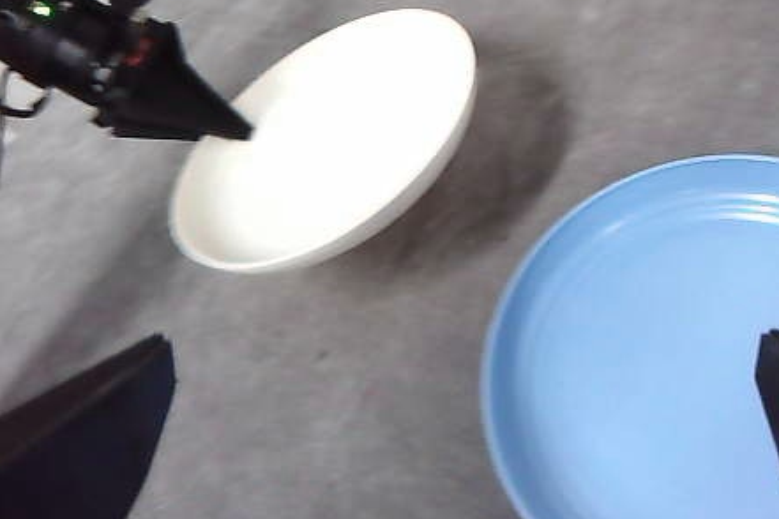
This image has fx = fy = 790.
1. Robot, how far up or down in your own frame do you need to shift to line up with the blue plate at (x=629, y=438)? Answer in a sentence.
Measured in the wrist cam image, the blue plate at (x=629, y=438)'s vertical distance from the end effector's aim line is 6.3 in down.
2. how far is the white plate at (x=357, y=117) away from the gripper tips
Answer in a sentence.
The gap between the jaw tips and the white plate at (x=357, y=117) is about 15.4 in.
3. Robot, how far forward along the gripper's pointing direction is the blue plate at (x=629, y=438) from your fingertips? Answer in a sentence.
The gripper's remaining advance to be level with the blue plate at (x=629, y=438) is 6.8 in.
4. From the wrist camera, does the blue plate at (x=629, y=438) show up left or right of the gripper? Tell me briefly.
The blue plate at (x=629, y=438) lies to the gripper's right.
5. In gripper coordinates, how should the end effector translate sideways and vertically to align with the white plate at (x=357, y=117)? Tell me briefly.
You'd move 2.7 in left and 3.2 in down.
